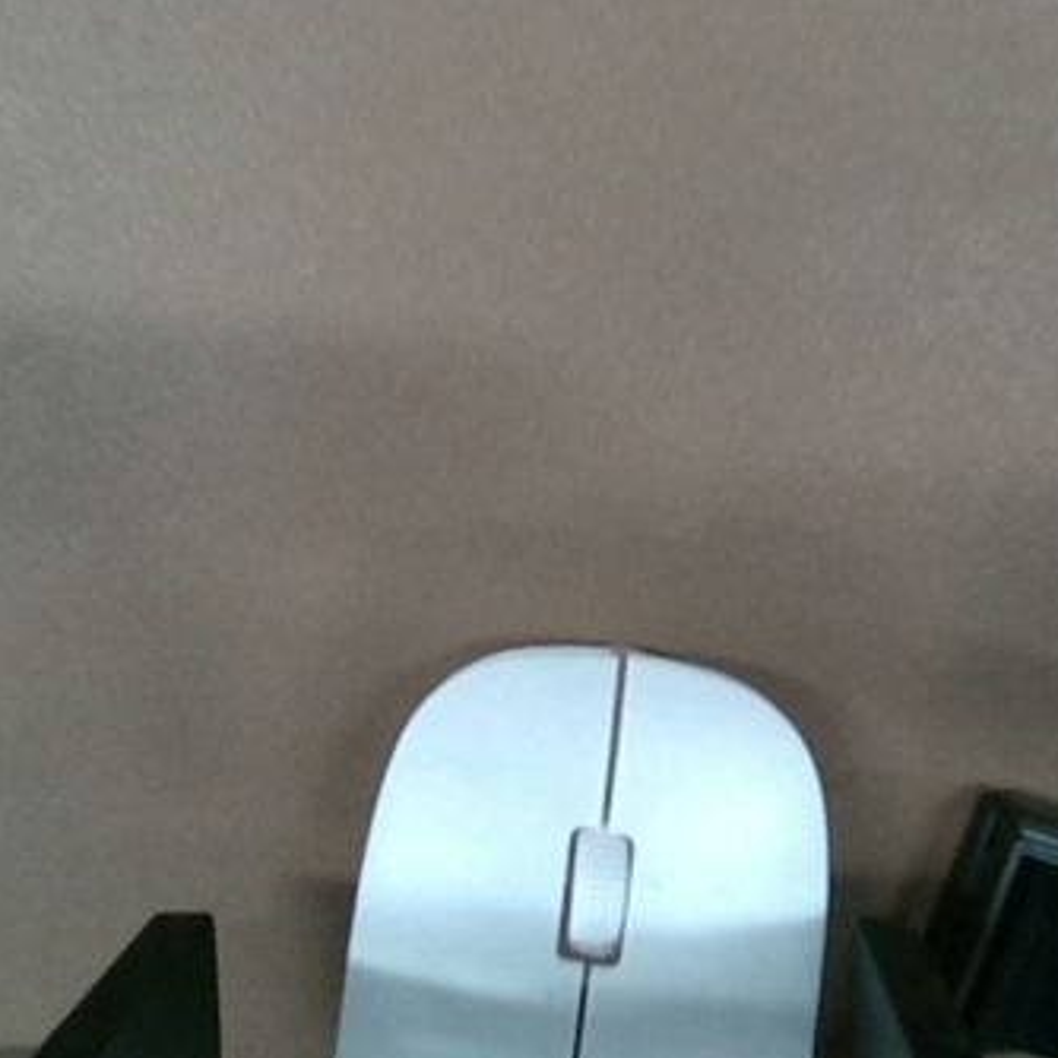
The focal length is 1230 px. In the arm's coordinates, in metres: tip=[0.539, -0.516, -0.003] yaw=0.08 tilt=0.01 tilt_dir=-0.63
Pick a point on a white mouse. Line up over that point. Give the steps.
White mouse: pixel (581, 970)
Spot straight below the gripper: (531, 1000)
Gap right in the image ≈ 0.007 m
Gap up in the image ≈ 0.016 m
Image right, in the arm's axes = (cos(yaw), sin(yaw)) = (cos(0.08), sin(0.08)) = (0.997, 0.080)
Image up, in the arm's axes = (-sin(yaw), cos(yaw)) = (-0.080, 0.997)
Move = gap right × image right + gap up × image up = 0.007 × (0.997, 0.080) + 0.016 × (-0.080, 0.997) = (0.006, 0.017) m
Target = tip + move = (0.539, -0.516) + (0.006, 0.017) = (0.545, -0.499) m
Length of the move = √(0.006² + 0.017²) = 0.018 m
Already lined up (within 0.02 m)? 0.018 < 0.02, so yes
